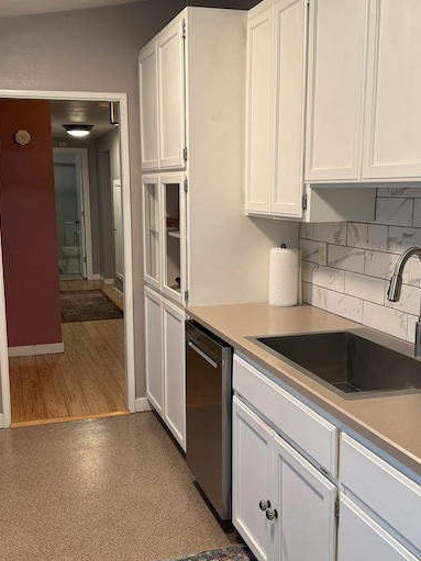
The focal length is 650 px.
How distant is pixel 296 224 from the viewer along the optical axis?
3367mm

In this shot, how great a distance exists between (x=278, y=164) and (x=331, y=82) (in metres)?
0.54

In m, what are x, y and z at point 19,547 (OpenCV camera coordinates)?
(-0.81, 1.14, 2.73)

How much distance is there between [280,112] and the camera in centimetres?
277

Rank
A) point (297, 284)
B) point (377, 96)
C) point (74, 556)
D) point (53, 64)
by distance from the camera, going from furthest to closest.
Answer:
point (53, 64) > point (297, 284) > point (74, 556) > point (377, 96)

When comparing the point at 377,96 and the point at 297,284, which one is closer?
the point at 377,96

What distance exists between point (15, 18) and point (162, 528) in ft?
9.59

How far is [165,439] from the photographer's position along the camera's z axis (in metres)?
3.86

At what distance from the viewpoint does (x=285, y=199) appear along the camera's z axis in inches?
109

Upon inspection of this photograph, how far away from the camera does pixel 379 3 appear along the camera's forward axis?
6.64 feet

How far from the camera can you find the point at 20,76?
152 inches

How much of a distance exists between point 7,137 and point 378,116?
4.44 metres

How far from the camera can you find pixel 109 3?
3.87 m

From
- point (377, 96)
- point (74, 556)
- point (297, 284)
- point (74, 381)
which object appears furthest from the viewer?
point (74, 381)

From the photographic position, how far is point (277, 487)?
223 cm

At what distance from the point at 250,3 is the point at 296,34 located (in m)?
1.40

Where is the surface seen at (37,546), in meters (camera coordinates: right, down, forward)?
(-0.74, 1.13, 2.74)

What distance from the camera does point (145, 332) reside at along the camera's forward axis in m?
4.25

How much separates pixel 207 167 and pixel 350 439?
1.79 m

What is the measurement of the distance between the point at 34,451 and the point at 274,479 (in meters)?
1.95

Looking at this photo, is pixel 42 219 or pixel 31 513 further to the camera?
pixel 42 219

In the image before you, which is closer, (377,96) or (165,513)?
(377,96)

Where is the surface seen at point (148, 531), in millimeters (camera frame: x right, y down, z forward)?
(-270, 1106, 2828)
